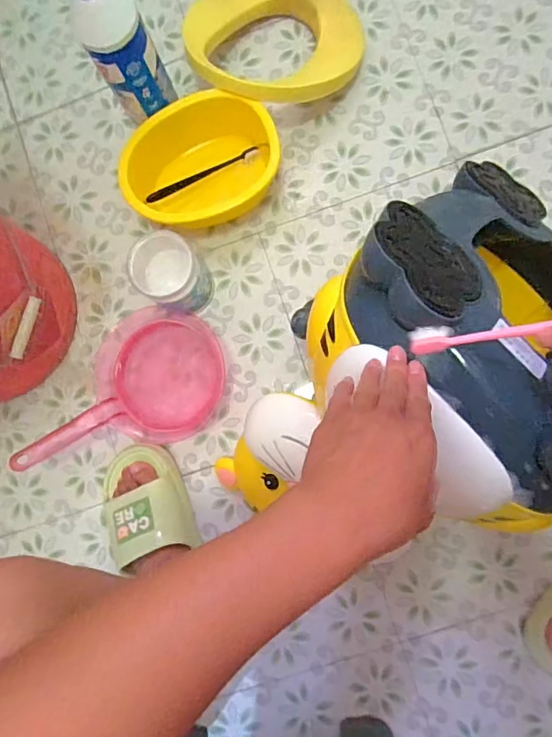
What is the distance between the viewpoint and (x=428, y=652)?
64.9cm

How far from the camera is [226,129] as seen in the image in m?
0.678

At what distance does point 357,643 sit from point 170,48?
2.993 ft

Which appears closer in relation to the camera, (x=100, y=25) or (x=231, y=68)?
(x=100, y=25)

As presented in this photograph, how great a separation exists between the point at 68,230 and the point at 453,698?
2.795 feet

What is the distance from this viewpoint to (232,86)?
0.668 m

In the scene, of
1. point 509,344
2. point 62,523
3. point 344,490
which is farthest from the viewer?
point 62,523

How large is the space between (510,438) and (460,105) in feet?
1.852

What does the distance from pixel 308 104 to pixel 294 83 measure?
0.034 metres

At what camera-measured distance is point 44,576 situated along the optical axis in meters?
0.289

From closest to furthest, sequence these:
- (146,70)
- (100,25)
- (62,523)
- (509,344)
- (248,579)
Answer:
(248,579) < (509,344) < (100,25) < (146,70) < (62,523)

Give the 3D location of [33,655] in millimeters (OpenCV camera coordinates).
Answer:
(-108, 128, 215)

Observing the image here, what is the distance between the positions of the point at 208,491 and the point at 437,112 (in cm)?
64.1

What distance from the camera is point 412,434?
285mm

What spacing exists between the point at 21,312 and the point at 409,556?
0.591 m

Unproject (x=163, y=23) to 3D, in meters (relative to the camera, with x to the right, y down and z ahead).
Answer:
(-0.173, -0.529, 0.743)

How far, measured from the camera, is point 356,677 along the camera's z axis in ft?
2.165

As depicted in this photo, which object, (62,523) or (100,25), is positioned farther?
(62,523)

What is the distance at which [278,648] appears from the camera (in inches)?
26.13

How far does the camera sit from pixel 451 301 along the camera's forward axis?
35.9 cm

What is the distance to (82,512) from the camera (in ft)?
2.302

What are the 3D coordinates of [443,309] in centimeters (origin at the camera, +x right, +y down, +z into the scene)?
(12.1, -4.2, 35.1)

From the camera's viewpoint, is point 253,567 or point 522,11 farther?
point 522,11
